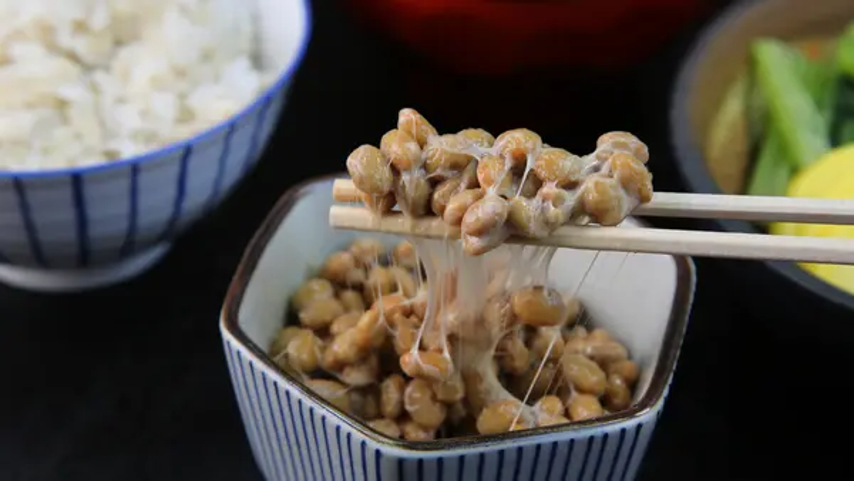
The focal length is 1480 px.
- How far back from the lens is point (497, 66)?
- Approx. 0.446 metres.
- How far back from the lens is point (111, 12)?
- Approx. 0.419 metres.
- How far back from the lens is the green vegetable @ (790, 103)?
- Approx. 0.451 metres.
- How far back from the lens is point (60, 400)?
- Approx. 0.395 metres.
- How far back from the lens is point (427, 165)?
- Approx. 0.319 metres.
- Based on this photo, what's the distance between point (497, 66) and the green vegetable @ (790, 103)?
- Approx. 0.090 metres.
